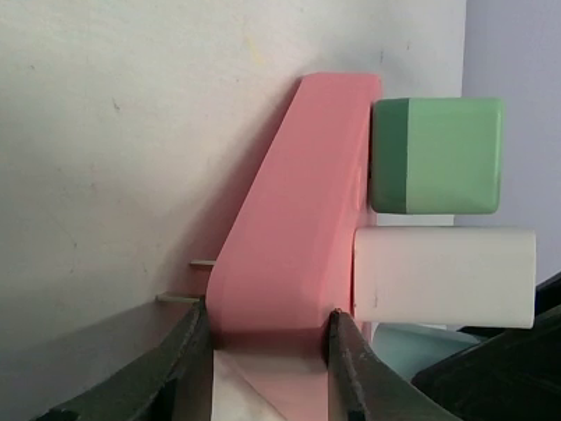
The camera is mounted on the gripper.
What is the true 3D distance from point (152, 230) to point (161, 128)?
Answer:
Straight line: 2.8 centimeters.
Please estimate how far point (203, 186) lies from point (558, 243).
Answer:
They're about 56.0 centimeters apart.
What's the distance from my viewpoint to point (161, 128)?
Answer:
Somewhere near 15.3 centimeters.
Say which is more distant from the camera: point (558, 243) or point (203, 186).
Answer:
Probably point (558, 243).
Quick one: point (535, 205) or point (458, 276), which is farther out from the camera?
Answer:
Point (535, 205) is farther.
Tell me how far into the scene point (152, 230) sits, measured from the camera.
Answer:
Maybe 15.2 centimeters.
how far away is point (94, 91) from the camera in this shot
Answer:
About 13.1 centimeters.
